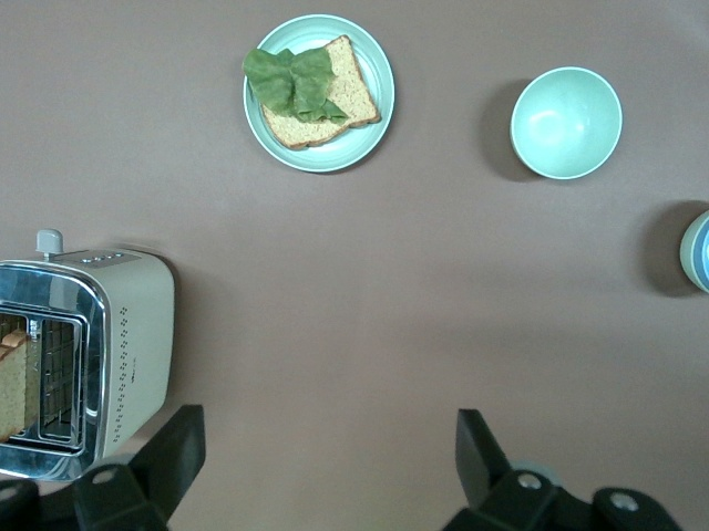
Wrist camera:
How far from the camera would you say the toaster at (94, 310) is?
=> Depth: 452 mm.
Should the TCP slide left or right to align with the toaster at (94, 310)?
=> From what I can see, left.
